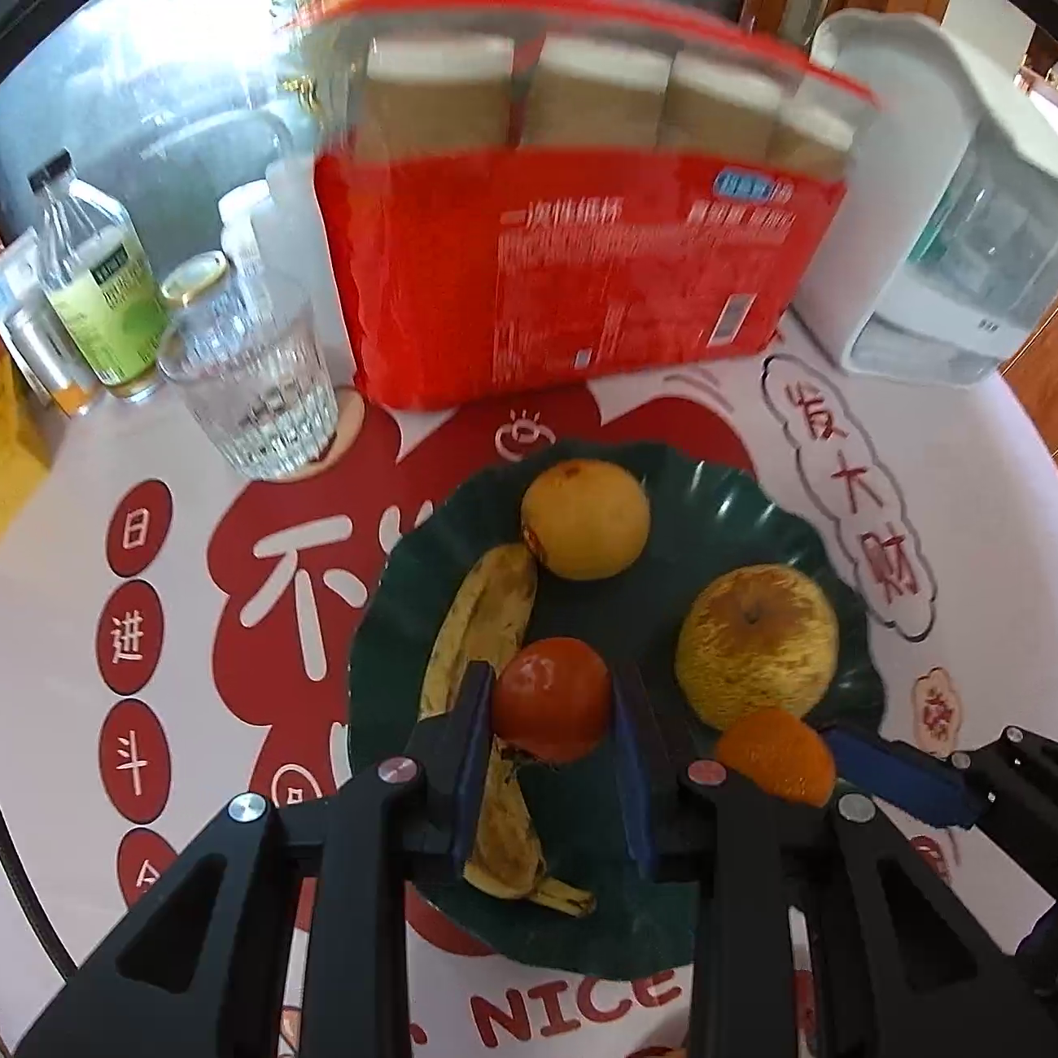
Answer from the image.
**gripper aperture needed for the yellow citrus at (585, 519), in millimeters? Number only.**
52

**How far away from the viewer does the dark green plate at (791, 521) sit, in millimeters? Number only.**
224

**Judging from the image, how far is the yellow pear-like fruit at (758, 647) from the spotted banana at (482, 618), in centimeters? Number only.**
10.0

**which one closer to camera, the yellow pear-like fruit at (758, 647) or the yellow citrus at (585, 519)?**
yellow pear-like fruit

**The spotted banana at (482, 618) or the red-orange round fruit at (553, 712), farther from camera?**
spotted banana

